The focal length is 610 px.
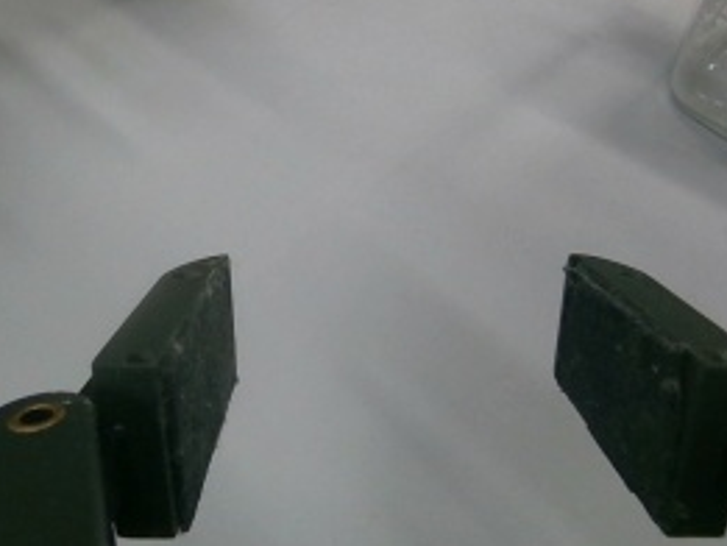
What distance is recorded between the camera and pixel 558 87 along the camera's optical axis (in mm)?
232

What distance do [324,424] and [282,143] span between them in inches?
4.58

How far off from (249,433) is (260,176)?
0.327 feet

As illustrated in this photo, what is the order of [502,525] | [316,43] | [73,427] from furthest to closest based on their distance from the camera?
[316,43]
[502,525]
[73,427]

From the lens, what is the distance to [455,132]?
22.8 cm

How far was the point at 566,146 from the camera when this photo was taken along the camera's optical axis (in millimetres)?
216

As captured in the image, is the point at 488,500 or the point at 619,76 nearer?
the point at 488,500

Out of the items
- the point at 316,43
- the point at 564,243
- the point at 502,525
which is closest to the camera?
the point at 502,525

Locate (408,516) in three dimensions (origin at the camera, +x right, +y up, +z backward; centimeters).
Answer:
(1.1, -6.3, -15.7)

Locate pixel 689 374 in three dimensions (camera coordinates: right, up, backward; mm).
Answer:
(38, -12, -72)

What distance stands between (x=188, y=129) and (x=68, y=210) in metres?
0.058

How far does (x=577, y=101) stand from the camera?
0.745ft

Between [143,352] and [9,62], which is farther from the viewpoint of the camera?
[9,62]

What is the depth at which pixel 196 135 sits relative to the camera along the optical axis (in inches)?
9.78

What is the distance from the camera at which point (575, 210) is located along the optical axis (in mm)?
201

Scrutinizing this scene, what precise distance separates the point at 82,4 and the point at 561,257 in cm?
28.2

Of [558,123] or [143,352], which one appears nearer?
[143,352]

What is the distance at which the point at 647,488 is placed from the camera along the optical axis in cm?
8.0

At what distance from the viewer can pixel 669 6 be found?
0.810 feet

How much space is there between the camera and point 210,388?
87 millimetres

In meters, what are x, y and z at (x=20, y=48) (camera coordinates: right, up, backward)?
(-0.174, 0.114, -0.302)

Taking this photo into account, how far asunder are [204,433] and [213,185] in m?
0.163

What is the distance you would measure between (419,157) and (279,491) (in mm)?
125
